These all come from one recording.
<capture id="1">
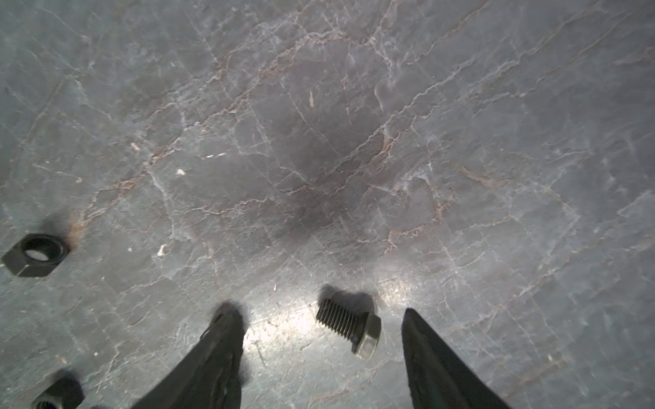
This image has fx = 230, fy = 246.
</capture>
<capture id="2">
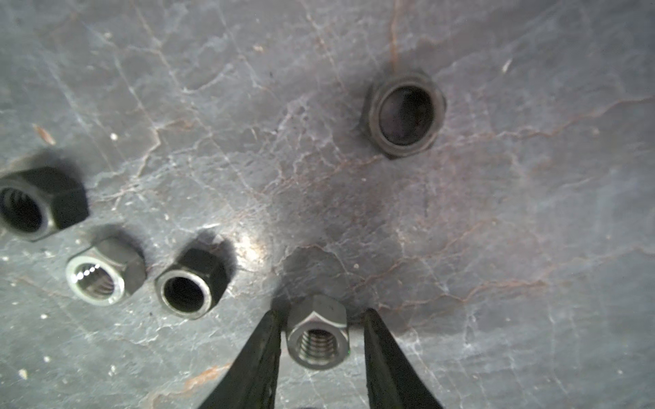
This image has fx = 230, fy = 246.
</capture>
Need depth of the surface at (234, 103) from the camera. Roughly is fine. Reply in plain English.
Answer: Approximately 7 cm.
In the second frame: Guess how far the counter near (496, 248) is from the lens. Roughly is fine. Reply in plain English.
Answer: I'd say 9 cm.
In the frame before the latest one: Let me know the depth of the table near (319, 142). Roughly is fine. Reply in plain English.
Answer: 13 cm from the camera.
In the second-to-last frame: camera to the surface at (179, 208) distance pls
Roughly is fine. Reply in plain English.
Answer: The depth is 14 cm.
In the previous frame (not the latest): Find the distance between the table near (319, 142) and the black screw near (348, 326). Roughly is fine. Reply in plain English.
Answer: It comes to 10 cm.
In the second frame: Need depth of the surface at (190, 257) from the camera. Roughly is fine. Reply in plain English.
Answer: The camera is 8 cm from the surface at (190, 257).
